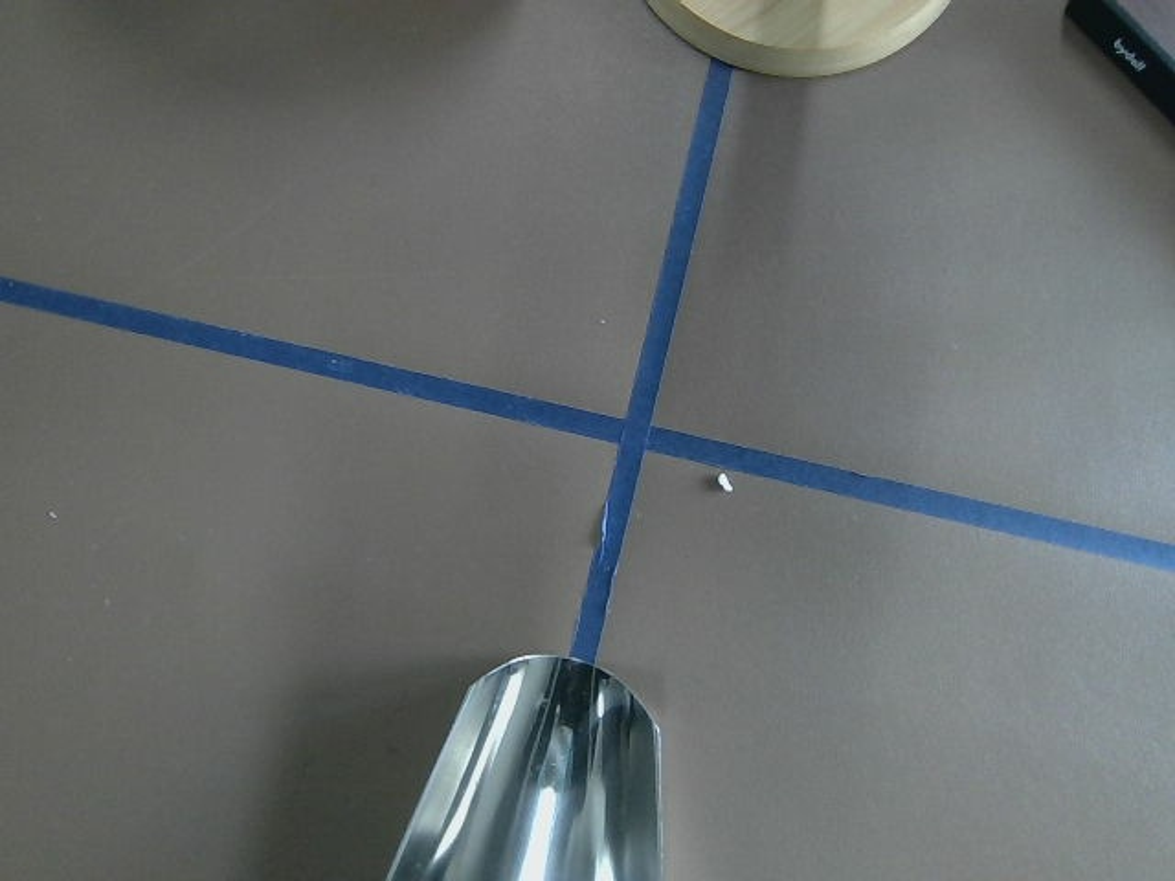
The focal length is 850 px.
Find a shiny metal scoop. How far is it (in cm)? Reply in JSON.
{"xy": [544, 784], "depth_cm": 30.7}
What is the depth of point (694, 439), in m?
0.334
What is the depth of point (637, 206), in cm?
34.4
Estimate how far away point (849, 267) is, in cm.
34.0
